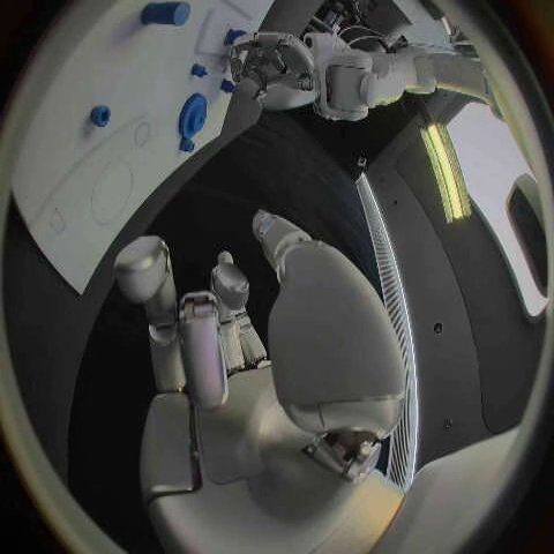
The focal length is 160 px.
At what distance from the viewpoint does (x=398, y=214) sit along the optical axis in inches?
62.56

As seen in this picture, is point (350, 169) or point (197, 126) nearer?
point (197, 126)

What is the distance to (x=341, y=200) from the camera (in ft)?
5.552

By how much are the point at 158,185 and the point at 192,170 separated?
0.144 m

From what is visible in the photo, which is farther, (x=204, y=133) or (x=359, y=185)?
(x=359, y=185)

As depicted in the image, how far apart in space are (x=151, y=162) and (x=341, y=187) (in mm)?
2248

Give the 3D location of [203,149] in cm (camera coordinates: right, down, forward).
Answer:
(-16.8, -25.0, 30.9)

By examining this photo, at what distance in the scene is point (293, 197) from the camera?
3.713 ft

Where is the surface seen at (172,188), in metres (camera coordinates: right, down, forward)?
(-0.212, -0.150, 0.269)

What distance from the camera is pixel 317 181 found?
150.3 cm

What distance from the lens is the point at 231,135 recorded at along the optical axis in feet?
1.398

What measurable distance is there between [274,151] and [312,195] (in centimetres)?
47.5

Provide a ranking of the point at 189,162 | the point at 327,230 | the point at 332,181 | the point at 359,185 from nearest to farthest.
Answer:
the point at 189,162 → the point at 327,230 → the point at 332,181 → the point at 359,185

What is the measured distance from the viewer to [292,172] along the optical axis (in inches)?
49.83

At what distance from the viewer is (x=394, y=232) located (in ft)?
5.282

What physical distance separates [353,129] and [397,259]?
2.017 m

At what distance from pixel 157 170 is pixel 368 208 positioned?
2693mm

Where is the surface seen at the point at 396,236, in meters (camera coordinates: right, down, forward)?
(1.560, -0.415, 1.568)

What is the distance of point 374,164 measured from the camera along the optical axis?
226.8 centimetres

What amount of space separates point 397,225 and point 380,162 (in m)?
1.313

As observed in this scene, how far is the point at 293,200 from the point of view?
3.680 feet

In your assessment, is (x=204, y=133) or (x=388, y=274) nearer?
(x=204, y=133)

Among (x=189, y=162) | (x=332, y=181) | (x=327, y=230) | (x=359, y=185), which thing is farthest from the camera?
(x=359, y=185)
